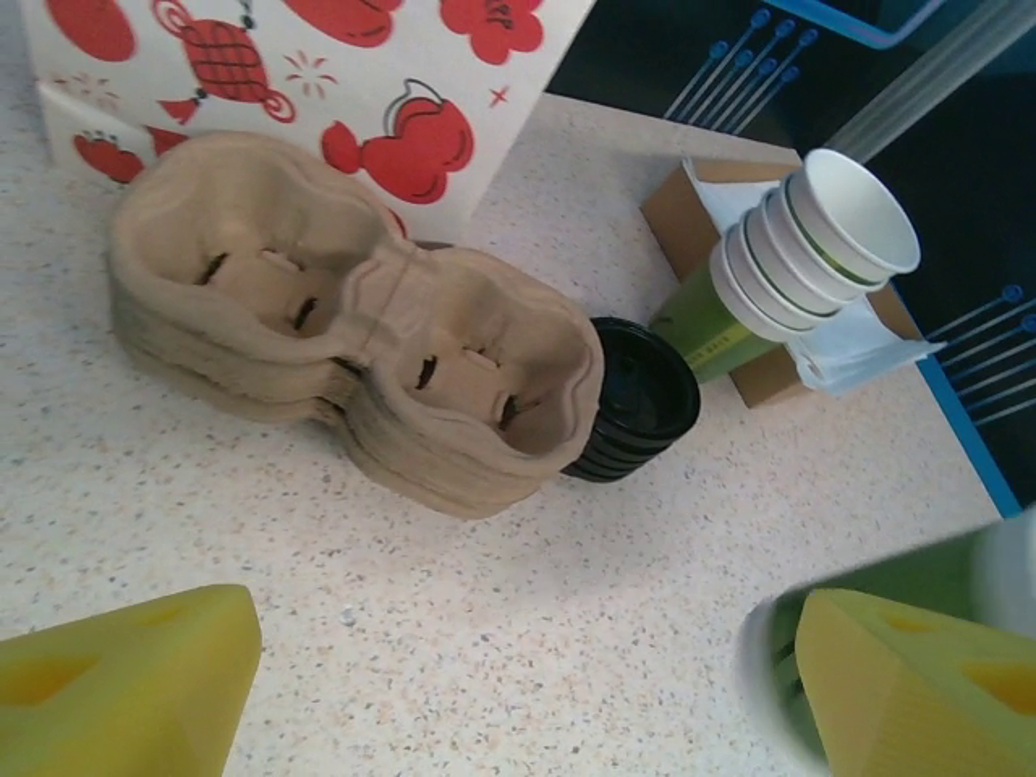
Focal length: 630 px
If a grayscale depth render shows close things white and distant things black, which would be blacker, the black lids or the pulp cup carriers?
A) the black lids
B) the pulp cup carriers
A

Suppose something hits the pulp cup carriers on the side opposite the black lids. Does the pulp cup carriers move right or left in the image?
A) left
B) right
B

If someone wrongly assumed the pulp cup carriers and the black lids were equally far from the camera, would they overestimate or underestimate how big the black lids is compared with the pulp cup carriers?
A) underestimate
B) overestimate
A

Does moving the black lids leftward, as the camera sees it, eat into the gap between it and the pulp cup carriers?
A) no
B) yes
B

